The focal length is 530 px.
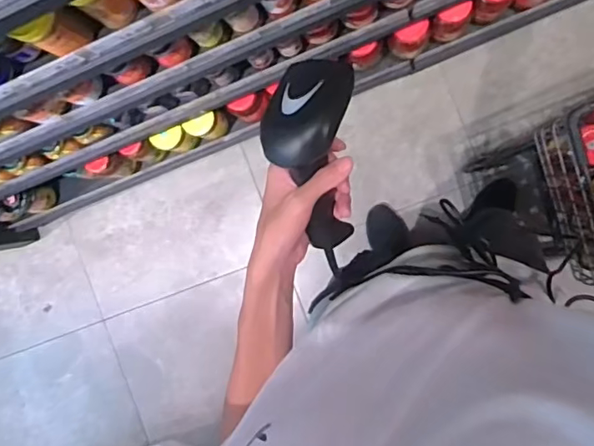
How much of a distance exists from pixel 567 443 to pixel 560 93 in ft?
4.479

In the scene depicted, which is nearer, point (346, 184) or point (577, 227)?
point (346, 184)

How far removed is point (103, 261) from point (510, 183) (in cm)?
122.0

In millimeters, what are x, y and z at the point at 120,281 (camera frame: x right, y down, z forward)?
(-547, 180, 1639)

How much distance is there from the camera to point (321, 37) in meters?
1.108

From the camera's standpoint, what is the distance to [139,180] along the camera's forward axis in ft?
4.985

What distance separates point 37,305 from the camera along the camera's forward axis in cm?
166.6

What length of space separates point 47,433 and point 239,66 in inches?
51.16

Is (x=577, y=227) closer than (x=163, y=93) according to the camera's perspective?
Yes

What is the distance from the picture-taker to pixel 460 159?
4.824 ft

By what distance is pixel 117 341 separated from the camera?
1627 mm

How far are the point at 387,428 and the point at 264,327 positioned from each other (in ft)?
0.678

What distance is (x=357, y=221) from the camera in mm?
1554

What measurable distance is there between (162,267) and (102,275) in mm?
193

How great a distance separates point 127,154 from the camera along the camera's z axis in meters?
1.308

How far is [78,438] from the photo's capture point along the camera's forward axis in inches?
63.95

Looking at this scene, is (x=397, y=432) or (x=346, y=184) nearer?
(x=397, y=432)

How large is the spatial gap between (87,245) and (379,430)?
1509 millimetres

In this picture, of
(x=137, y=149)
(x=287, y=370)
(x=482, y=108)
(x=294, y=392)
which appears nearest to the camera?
(x=294, y=392)

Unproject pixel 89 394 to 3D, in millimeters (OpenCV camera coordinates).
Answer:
(-640, 529, 1631)

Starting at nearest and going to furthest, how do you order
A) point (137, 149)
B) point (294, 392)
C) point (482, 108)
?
point (294, 392), point (137, 149), point (482, 108)

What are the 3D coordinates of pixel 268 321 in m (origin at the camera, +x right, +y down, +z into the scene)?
(-0.026, 0.089, 0.478)

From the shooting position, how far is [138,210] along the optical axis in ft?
5.232
